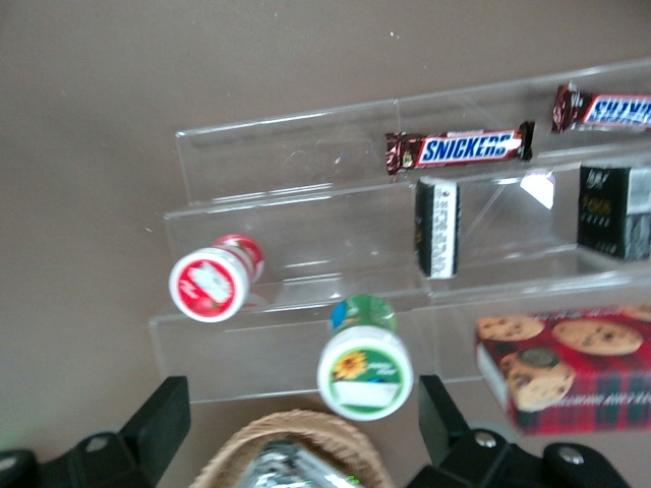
Is point (401,240) nearer than 60 centimetres to the camera or not? Yes or no?
Yes.
distance camera point (248,106)
Give it in cm. Just the number.
42.6
Depth of point (230,230) from the viewer (cm)? Just the number.
45.4
Could you figure out which of point (583,324) and point (519,181) is farther away?
point (519,181)
